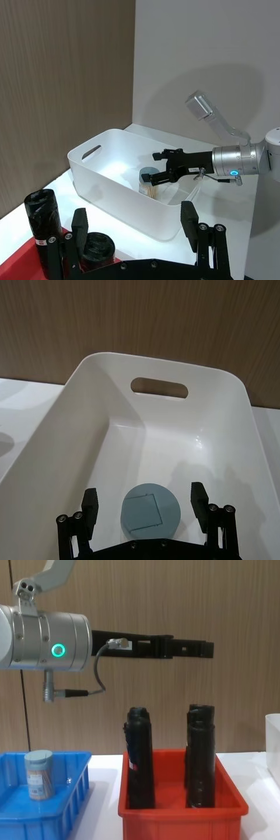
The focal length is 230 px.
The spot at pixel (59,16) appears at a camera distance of 20.1 inches.
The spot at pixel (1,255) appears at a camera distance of 17.2 inches.
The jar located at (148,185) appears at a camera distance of 20.8 inches.
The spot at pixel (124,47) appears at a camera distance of 30.6 inches.
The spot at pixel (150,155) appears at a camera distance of 25.2 inches.
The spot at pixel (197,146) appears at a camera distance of 32.8 inches.
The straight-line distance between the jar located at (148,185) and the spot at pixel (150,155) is 5.0 inches.
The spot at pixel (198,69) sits 30.1 inches from the camera.
